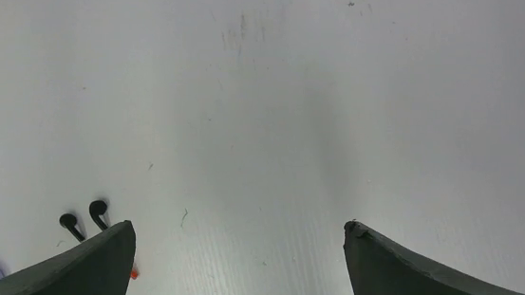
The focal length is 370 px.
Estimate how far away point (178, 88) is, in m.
0.34
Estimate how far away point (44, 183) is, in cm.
37.4
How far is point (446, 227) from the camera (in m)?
0.29
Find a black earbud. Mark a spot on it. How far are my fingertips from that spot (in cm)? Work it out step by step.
Where the fingertips would meet: at (238, 229), depth ≈ 14.9 cm
Black earbud: at (98, 207), depth ≈ 35.3 cm
Forward = object depth − fingertip depth = 35.3 − 14.9 = 20.4 cm
Right of the fingertips ≈ -13.6 cm
Down from the fingertips ≈ 0.2 cm
Distance = √(forward² + right² + down²) = √(20.4² + (-13.6)² + 0.2²) = 24.5 cm
